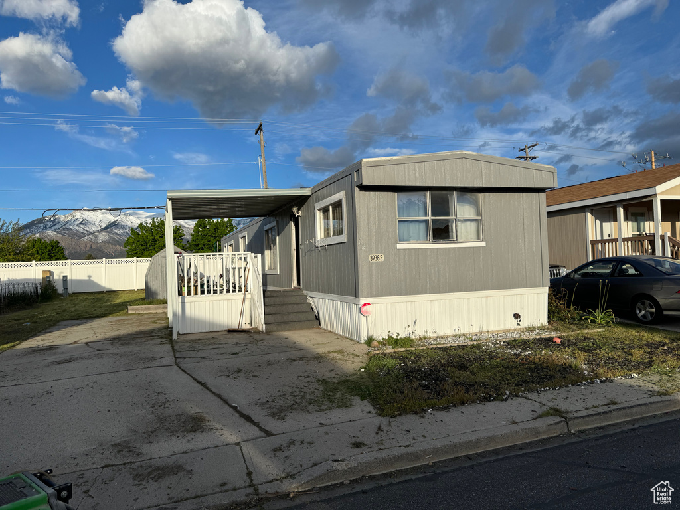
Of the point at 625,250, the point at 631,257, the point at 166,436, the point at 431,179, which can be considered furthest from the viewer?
the point at 625,250

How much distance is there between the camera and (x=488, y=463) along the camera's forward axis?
152 inches

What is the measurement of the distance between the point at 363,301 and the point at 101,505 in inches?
222

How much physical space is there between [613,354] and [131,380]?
23.4 feet

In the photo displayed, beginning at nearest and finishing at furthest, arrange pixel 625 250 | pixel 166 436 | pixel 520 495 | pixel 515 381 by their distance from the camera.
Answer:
pixel 520 495
pixel 166 436
pixel 515 381
pixel 625 250

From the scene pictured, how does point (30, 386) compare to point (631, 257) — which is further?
point (631, 257)

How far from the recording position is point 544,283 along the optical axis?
32.2 feet

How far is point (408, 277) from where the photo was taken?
8.75 meters

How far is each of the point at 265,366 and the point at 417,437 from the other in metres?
3.26

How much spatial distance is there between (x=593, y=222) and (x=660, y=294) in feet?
26.1

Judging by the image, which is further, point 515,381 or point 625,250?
point 625,250

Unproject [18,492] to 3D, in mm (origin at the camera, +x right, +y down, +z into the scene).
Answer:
(-1402, 1034, 2016)

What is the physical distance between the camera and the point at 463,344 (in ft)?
26.7

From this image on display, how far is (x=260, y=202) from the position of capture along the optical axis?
38.9 ft

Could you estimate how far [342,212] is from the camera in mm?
9172

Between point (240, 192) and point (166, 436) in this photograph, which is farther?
point (240, 192)

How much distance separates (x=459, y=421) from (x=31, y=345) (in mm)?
8971

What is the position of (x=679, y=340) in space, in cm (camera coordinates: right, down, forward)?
(577, 146, 786)

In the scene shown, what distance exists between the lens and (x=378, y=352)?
765 centimetres

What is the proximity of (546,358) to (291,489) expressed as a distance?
4.70 metres

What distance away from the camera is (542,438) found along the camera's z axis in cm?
438

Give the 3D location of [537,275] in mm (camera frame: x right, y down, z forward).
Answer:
(4170, 442, 9766)

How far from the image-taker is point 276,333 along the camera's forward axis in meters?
9.86
